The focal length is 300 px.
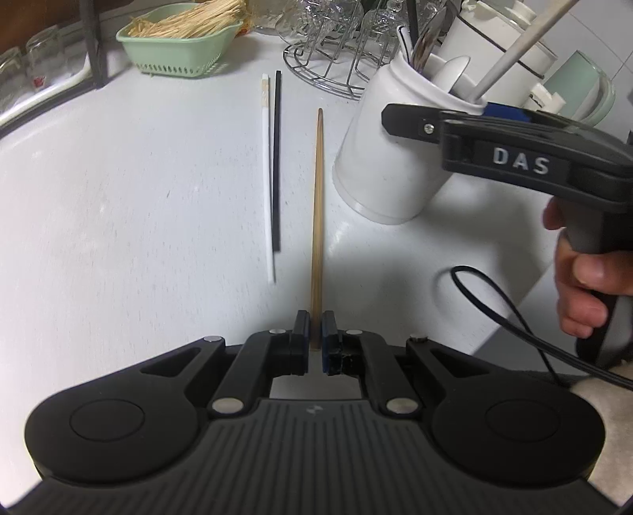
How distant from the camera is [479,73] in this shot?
33.1cm

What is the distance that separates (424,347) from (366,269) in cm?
13.8

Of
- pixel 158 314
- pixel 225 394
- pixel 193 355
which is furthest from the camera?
pixel 158 314

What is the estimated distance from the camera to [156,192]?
8.42 inches

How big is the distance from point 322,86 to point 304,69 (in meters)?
0.05

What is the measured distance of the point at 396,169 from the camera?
0.19 meters

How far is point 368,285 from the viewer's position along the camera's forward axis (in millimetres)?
222

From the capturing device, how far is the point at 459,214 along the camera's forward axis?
28.3cm

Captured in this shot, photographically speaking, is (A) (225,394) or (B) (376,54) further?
(B) (376,54)

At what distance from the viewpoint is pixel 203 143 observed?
0.25 metres

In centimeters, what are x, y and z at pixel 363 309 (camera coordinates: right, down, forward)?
(3.5, 4.3, 21.2)

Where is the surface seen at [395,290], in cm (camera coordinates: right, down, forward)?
(6.1, 3.2, 22.4)

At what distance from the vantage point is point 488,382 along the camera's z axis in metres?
0.06

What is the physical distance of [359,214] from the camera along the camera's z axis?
249 mm

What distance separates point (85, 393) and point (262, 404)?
0.05 m

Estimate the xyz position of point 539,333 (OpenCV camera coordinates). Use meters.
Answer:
(0.236, 0.089, 0.242)

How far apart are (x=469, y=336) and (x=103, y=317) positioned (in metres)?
0.28

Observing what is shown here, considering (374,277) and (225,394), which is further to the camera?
(374,277)

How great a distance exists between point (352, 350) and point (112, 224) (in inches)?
7.90

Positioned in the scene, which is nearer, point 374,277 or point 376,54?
point 374,277

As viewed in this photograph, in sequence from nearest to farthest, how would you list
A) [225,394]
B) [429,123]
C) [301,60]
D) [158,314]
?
[225,394], [429,123], [158,314], [301,60]

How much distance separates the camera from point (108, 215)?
0.20 meters

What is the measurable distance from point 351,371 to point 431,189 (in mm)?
154
